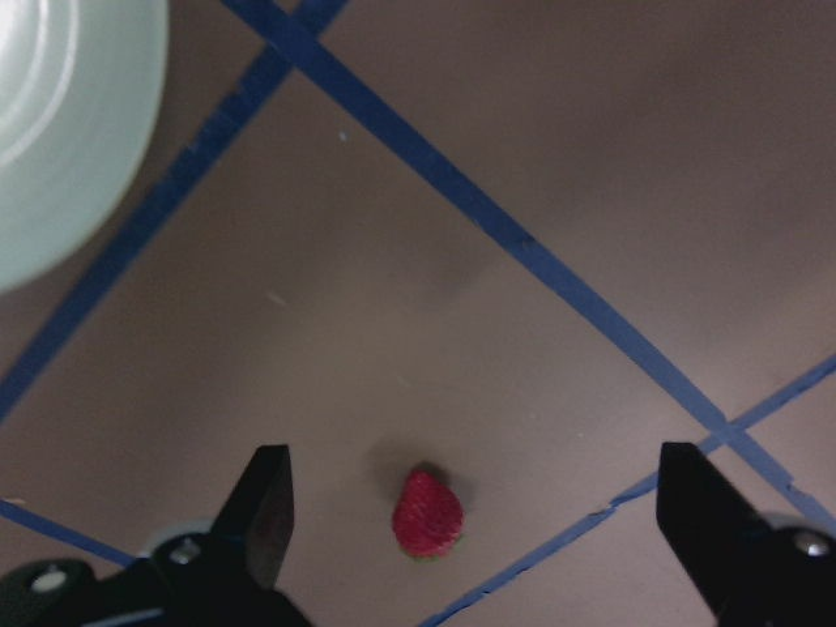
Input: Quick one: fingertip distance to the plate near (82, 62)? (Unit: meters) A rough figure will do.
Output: 0.15 m
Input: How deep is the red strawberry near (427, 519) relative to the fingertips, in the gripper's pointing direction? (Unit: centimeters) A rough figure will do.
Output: 9 cm
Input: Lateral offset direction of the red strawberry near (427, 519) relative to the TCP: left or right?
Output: left
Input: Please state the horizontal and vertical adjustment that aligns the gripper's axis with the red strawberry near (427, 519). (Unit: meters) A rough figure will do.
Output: left: 0.01 m; down: 0.07 m
